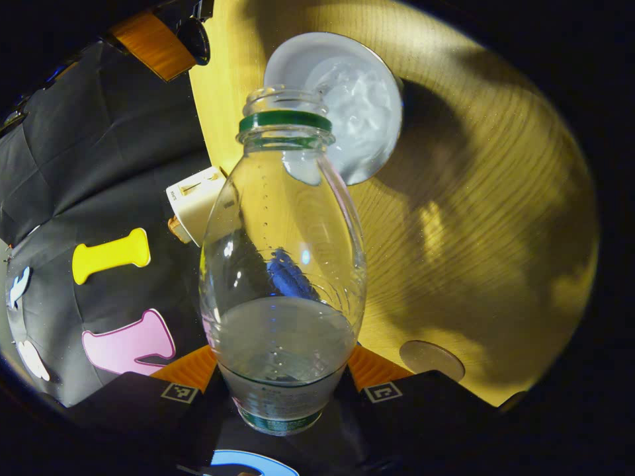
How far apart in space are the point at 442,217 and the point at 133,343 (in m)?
0.565

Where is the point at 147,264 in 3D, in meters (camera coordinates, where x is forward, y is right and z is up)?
(0.428, -0.448, -0.080)

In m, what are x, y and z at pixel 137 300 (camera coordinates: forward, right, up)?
(0.350, -0.421, -0.175)

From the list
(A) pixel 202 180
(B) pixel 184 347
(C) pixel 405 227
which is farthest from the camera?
(A) pixel 202 180

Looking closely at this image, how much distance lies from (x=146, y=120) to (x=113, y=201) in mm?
348

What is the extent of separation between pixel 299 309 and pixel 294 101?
8.3cm

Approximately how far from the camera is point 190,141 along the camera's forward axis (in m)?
0.539

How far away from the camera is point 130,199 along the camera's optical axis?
0.430 metres

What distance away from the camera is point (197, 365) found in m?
0.073

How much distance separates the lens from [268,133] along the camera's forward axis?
0.206 feet

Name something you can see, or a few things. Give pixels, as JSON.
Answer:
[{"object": "white teacup", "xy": [345, 98]}, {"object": "round coaster", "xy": [432, 359]}]

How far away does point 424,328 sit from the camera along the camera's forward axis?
0.168 m

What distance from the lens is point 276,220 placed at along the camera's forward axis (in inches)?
2.44

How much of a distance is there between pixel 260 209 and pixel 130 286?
0.559m

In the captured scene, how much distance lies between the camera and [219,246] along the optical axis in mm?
64

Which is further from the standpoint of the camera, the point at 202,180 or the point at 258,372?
the point at 202,180

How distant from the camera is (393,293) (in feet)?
0.633

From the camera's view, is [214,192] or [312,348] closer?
[312,348]
